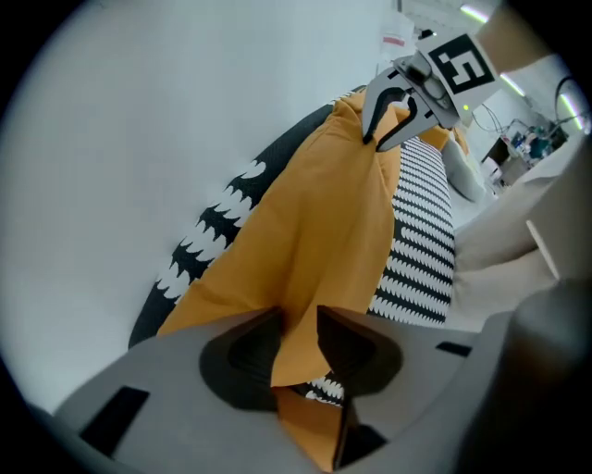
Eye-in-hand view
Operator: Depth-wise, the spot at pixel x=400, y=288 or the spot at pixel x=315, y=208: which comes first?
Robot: the spot at pixel x=315, y=208
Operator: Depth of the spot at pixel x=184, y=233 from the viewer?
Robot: 17.4 cm
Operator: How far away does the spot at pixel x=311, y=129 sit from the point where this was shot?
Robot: 27.2 cm
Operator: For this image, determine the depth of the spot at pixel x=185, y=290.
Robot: 15.5 cm
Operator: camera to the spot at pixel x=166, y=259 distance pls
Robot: 15.8 cm
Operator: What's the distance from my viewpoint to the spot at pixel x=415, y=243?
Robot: 40.3 cm
